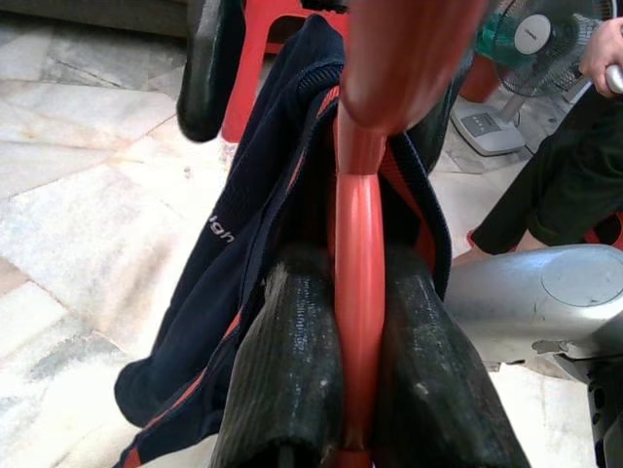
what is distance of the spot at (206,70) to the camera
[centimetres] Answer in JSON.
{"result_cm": 13.1}

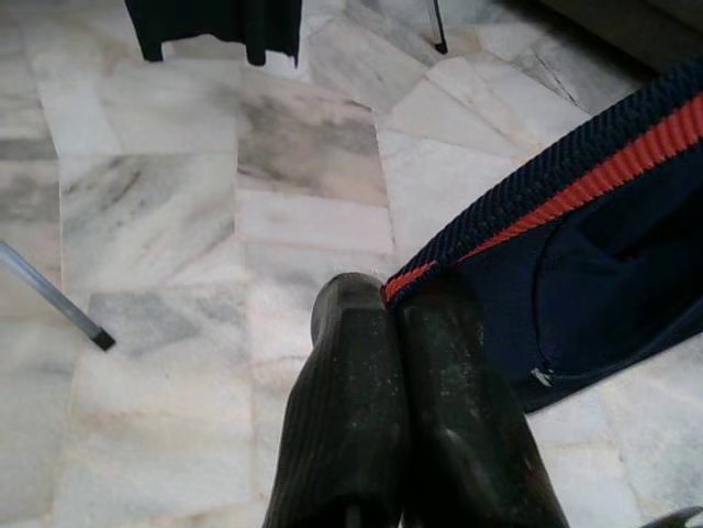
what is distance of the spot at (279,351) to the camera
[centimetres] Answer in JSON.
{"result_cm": 75.6}

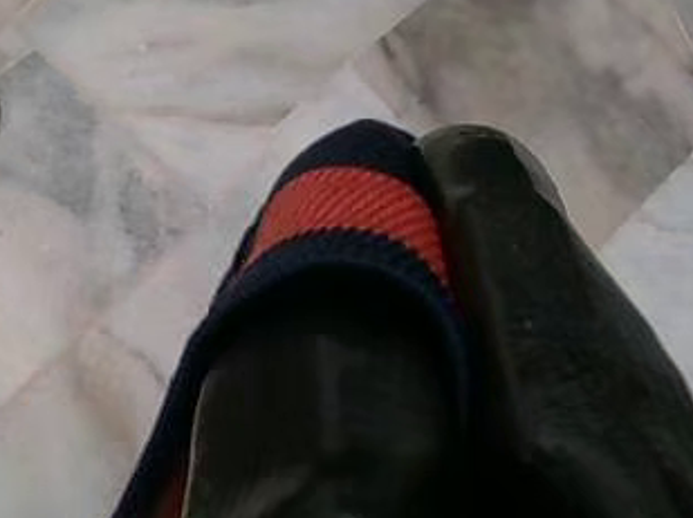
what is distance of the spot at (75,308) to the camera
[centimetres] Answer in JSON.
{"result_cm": 82.6}

